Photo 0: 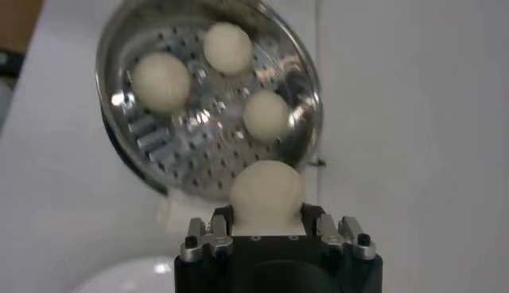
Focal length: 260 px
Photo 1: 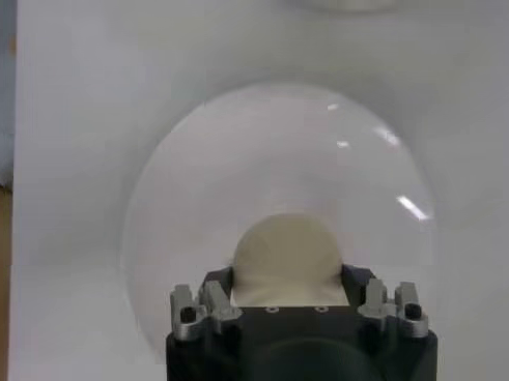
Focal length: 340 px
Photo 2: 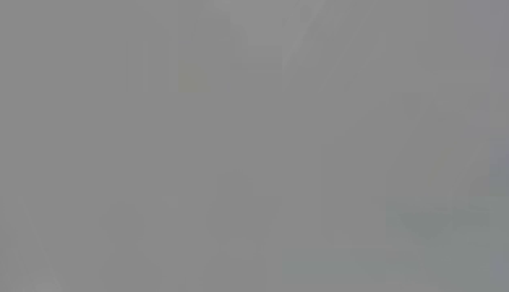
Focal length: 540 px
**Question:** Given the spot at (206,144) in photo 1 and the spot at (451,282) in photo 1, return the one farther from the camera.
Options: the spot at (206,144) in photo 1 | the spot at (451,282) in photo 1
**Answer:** the spot at (451,282) in photo 1

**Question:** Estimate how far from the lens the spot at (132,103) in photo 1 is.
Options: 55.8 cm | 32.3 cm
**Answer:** 32.3 cm

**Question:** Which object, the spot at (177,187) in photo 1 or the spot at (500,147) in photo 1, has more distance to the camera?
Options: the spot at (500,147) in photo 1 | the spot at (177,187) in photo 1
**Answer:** the spot at (500,147) in photo 1

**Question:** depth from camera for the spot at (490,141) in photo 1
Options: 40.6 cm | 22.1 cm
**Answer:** 40.6 cm

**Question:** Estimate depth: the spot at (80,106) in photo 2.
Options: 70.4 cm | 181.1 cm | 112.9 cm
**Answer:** 70.4 cm

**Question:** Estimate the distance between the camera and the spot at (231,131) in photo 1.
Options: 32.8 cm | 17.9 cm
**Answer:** 32.8 cm

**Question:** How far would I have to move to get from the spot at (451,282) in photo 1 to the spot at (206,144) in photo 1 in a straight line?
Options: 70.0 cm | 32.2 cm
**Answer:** 32.2 cm

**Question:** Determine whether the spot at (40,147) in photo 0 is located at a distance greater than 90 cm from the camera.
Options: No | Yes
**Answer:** No

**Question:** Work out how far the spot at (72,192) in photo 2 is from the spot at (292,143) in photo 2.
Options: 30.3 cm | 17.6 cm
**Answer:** 30.3 cm

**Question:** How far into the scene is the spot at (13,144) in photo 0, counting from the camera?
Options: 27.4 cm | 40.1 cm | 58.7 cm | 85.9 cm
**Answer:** 40.1 cm

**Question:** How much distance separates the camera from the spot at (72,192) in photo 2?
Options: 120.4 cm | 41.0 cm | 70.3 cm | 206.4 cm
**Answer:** 70.3 cm

